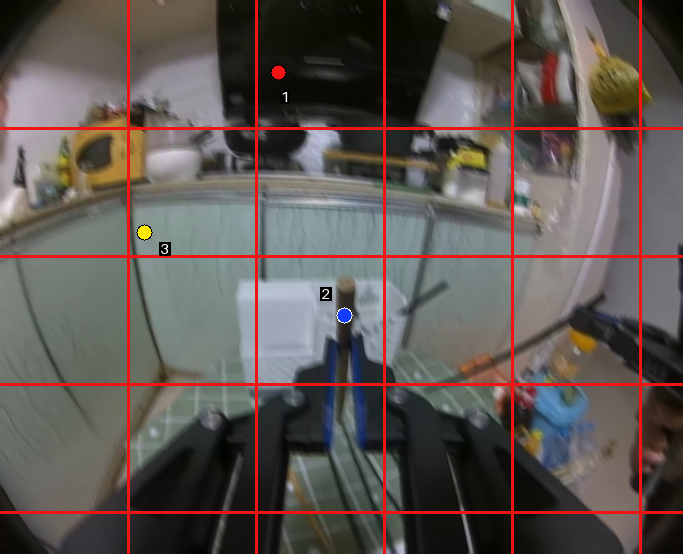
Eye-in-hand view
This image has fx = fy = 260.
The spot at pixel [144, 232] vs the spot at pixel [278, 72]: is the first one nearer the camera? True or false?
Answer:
true
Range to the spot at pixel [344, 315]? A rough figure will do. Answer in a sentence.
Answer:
Along the camera's viewing axis, the spot at pixel [344, 315] is 4 in out.
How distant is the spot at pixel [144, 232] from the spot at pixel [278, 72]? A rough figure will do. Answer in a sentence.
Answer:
As the crow flies, the spot at pixel [278, 72] to the spot at pixel [144, 232] is 32 in.
